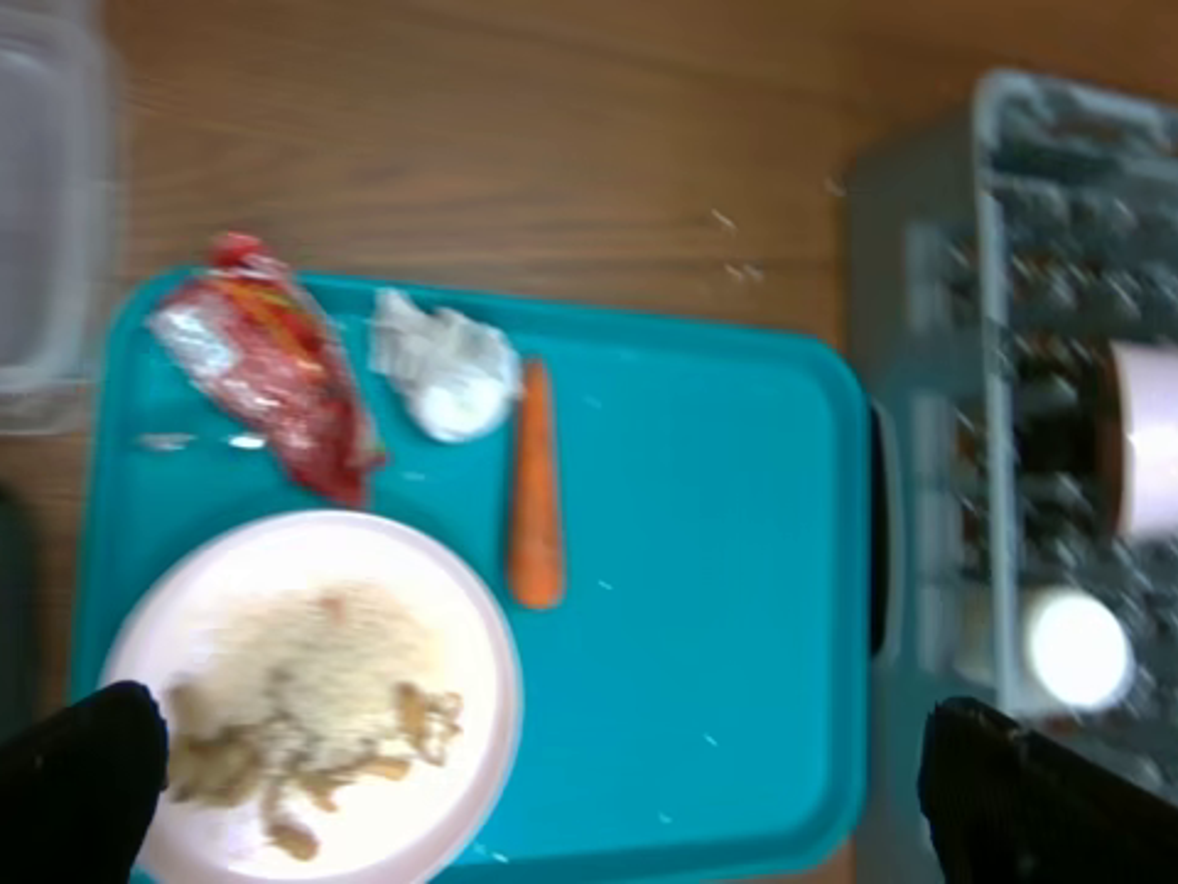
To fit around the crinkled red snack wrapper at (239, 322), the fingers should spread 58 millimetres.
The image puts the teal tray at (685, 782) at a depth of 440 millimetres.
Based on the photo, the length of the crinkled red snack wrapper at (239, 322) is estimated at 118 millimetres.
